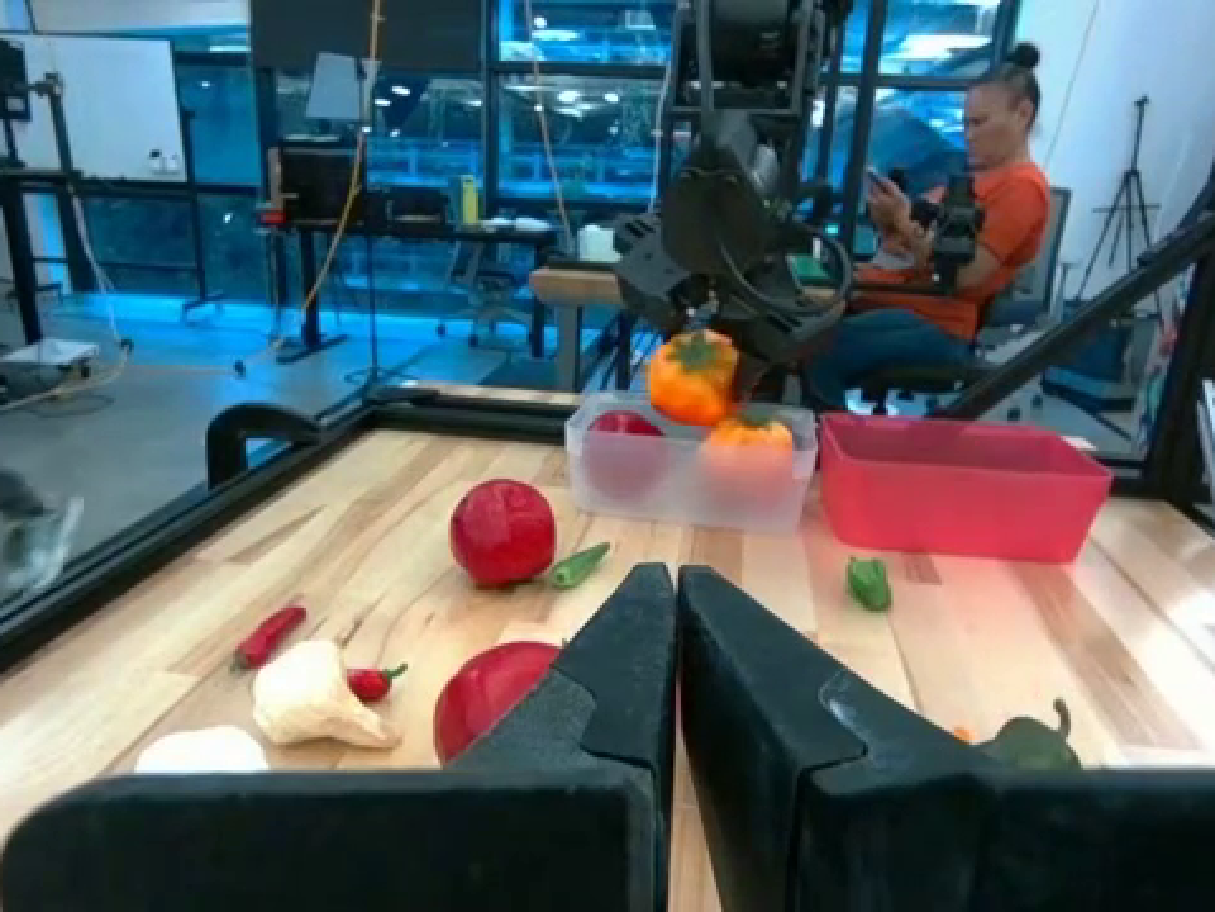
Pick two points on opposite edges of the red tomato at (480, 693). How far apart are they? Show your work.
True span ≈ 5.0 cm
Edges: (436, 738), (529, 645)
Span in the image = √((529 − 436)² + (738 − 645)²) = 132 px
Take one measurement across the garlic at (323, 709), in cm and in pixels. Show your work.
True span ≈ 3.7 cm
Edges: (277, 743), (351, 690)
Span in the image = √((351 − 277)² + (743 − 690)²) = 91 px
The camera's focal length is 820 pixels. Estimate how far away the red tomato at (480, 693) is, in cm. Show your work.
Depth = focal length × true span / span in the image = 820 × 5.0 / 132 = 31.1 cm
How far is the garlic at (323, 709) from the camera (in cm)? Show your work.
Depth = focal length × true span / span in the image = 820 × 3.7 / 91 = 33.3 cm
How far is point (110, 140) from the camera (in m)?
3.912
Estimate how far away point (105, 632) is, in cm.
43.8
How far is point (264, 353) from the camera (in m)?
4.230
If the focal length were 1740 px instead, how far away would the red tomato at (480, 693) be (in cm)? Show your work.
Depth = focal length × true span / span in the image = 1740 × 5.0 / 132 = 65.9 cm
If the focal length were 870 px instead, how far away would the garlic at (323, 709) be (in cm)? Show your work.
Depth = focal length × true span / span in the image = 870 × 3.7 / 91 = 35.4 cm
